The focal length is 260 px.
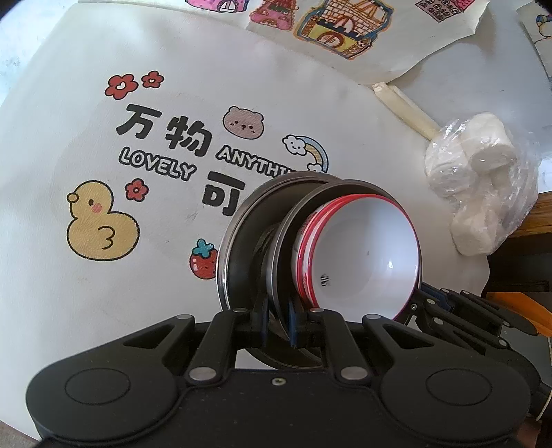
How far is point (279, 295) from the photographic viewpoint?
14.0 cm

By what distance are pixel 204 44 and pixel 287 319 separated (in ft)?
0.91

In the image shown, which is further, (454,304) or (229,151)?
(229,151)

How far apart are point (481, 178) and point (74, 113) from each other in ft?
1.57

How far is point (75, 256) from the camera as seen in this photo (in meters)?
0.16

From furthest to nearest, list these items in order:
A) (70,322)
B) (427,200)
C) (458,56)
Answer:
(427,200), (458,56), (70,322)

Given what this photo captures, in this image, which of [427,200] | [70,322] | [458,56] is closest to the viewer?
[70,322]

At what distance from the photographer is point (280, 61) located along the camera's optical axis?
0.25 metres

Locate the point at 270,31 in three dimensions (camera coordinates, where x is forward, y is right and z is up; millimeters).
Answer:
(238, -9, 246)

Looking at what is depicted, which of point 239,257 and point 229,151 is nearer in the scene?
point 239,257

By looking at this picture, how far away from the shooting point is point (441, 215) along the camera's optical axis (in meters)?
0.34

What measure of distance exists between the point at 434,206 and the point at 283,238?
0.975ft

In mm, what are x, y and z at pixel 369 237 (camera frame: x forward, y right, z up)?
(176, 65, -2)

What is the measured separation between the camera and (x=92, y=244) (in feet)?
0.55

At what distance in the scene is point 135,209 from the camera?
0.18 m

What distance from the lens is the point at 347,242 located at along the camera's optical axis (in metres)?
0.17

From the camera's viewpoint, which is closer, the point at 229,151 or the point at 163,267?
the point at 163,267

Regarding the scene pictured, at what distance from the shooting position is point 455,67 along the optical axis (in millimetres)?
215

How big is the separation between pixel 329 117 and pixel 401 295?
0.673 feet

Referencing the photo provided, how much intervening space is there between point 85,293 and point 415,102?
0.46 metres

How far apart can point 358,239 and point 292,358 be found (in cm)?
9.5

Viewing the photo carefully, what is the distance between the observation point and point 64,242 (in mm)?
155

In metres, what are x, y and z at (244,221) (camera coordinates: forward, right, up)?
(0.182, -0.024, 0.010)
